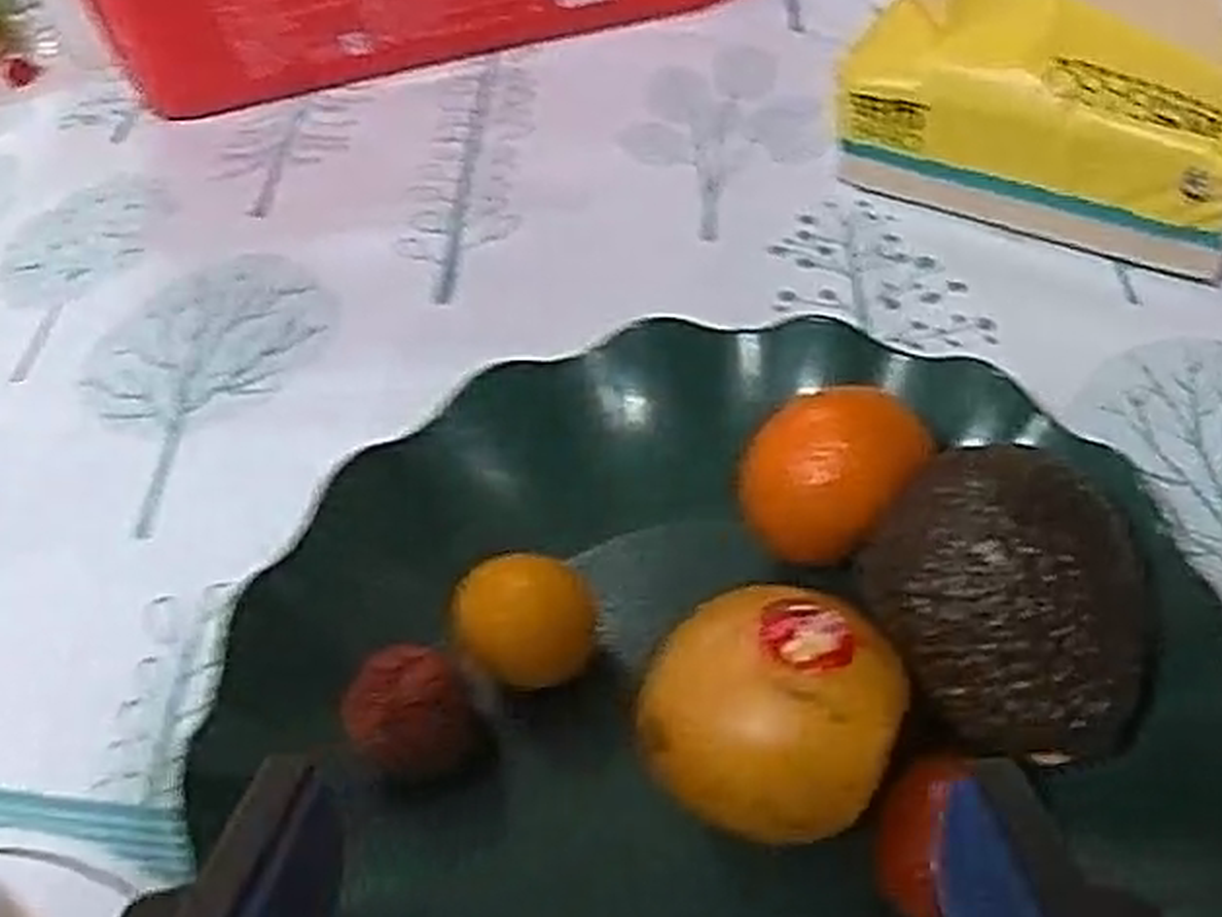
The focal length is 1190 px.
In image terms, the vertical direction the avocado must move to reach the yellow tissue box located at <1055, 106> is up.
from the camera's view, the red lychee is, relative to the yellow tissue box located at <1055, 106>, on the left.
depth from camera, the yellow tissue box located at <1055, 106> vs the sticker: farther
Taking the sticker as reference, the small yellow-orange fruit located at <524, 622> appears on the left side in the photo.
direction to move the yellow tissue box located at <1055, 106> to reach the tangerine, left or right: left
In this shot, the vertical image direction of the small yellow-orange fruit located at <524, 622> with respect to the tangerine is down.
